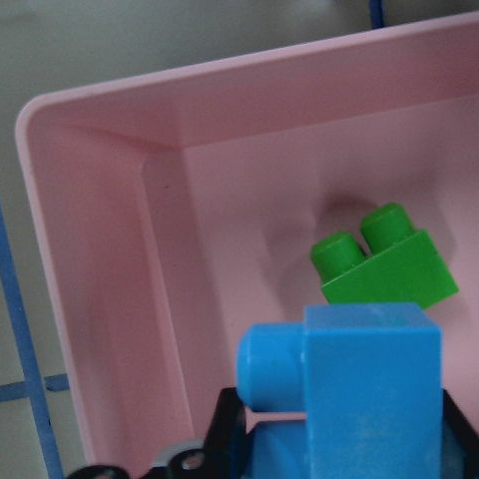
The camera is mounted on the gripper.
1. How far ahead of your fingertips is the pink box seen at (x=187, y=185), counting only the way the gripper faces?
around 12.4 centimeters
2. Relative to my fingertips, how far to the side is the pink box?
left by 8.3 centimeters
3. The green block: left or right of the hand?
right
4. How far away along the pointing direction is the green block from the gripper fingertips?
around 8.7 centimeters
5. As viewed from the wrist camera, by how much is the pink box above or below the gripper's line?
up by 7.7 centimeters
